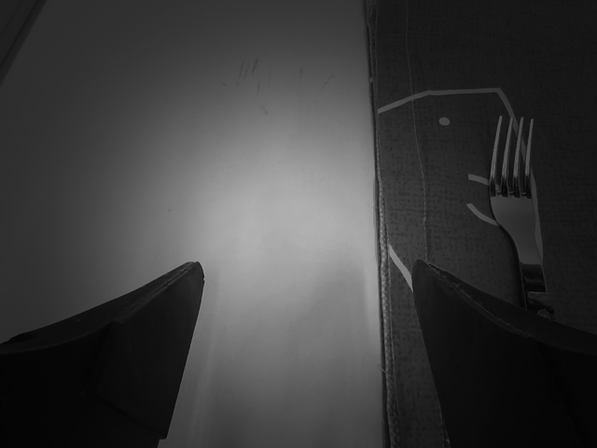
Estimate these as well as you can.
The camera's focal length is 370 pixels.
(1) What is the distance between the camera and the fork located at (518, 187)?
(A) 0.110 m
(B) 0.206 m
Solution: B
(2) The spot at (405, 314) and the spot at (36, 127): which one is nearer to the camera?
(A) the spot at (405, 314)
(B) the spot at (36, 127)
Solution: A
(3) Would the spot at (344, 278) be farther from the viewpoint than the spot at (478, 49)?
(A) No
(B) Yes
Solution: A
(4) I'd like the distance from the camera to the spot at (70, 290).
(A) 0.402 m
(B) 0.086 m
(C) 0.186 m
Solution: C
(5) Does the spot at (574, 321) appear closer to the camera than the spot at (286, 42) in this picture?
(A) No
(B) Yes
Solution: B
